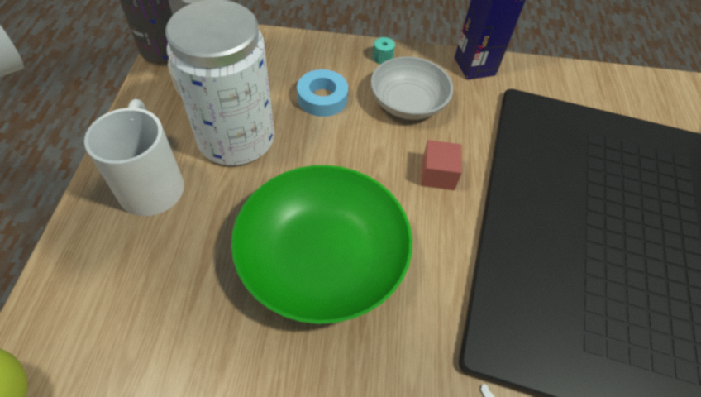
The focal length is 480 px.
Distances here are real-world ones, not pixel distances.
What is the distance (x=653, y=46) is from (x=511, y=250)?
2.147 metres

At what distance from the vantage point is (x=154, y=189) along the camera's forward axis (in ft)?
1.483

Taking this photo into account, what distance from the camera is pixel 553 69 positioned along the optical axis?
0.635 metres

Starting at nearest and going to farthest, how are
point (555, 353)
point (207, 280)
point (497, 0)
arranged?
point (555, 353), point (207, 280), point (497, 0)

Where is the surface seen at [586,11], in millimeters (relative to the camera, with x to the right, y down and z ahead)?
(1097, -870, 2236)

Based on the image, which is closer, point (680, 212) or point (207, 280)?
point (207, 280)

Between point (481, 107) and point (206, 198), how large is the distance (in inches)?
13.42

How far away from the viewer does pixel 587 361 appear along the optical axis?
407 mm

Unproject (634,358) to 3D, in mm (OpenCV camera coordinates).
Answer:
(242, 136, 410)

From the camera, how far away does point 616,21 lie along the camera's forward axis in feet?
7.220

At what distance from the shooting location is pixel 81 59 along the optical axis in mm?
1876

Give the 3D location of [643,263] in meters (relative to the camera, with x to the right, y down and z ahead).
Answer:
(0.282, 0.062, 0.463)

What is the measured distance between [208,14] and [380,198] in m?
0.229

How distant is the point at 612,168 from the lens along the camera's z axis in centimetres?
52.8

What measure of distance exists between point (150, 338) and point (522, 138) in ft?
1.420

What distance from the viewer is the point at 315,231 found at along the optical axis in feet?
1.553

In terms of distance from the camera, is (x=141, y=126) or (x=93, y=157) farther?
(x=141, y=126)

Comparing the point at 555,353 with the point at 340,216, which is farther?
the point at 340,216

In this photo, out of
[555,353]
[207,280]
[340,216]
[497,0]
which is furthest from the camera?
[497,0]

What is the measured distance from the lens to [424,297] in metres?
0.445

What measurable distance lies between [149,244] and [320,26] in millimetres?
1788

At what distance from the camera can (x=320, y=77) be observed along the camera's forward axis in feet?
1.888

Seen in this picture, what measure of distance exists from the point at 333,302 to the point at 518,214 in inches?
8.24
